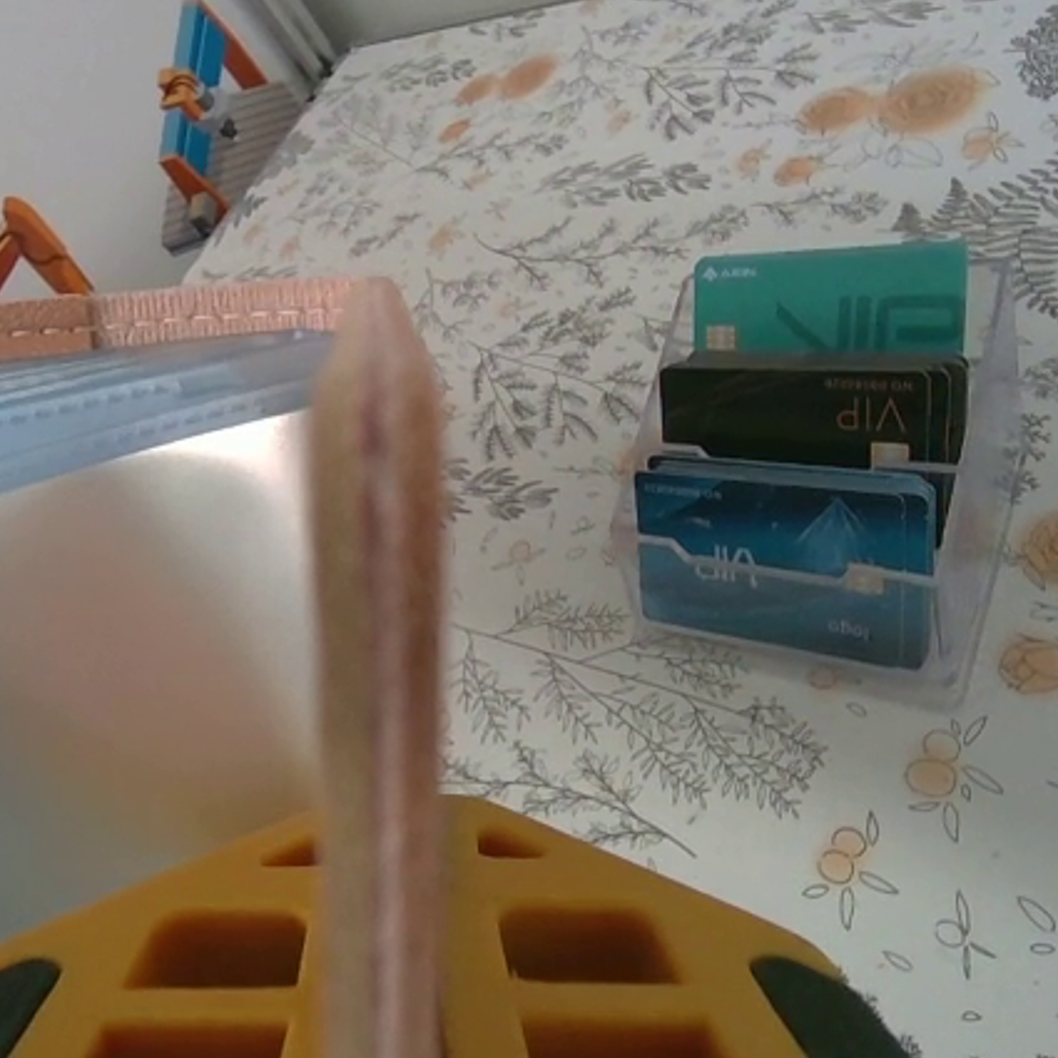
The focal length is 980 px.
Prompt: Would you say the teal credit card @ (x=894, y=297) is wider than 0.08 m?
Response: No.

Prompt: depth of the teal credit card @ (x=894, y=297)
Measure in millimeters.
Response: Somewhere near 299 mm.

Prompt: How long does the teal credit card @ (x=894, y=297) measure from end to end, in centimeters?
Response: My estimate is 8.4 cm.

